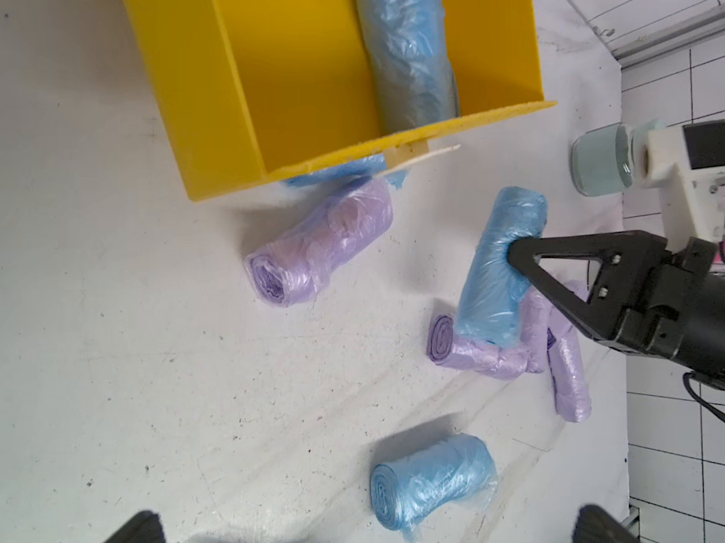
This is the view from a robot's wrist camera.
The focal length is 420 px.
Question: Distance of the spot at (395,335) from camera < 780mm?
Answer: Yes

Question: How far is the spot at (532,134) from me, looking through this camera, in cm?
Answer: 49.7cm

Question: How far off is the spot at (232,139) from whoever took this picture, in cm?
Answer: 12.0cm

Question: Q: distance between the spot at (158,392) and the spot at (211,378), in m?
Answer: 0.028m

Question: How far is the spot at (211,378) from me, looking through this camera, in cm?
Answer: 23.0cm

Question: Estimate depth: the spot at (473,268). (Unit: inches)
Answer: 11.7in

